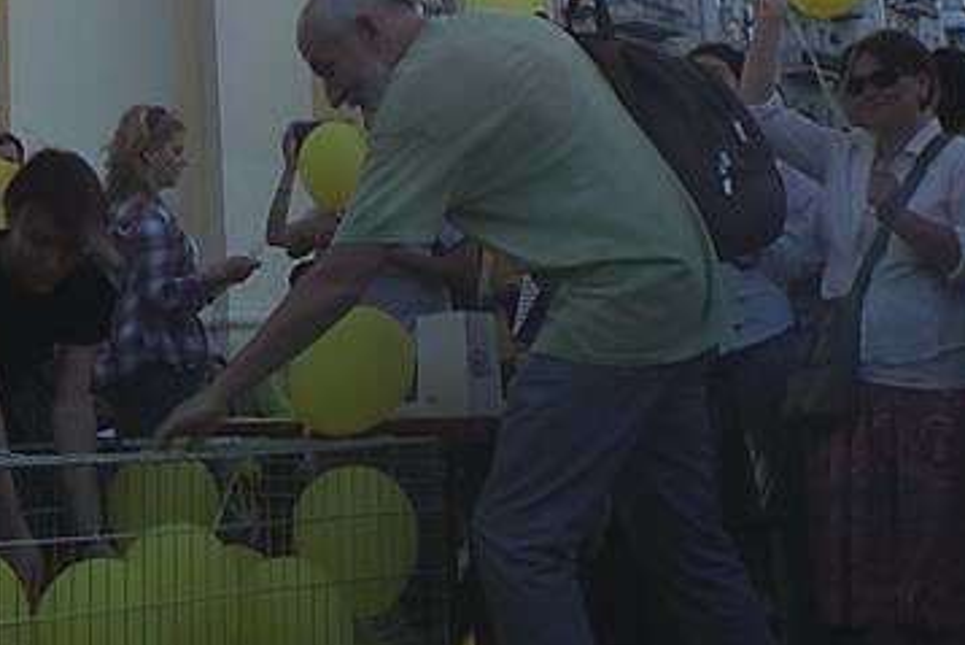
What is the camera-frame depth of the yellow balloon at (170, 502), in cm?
341.8
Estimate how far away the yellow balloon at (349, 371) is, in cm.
383.6
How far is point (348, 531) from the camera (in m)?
3.793
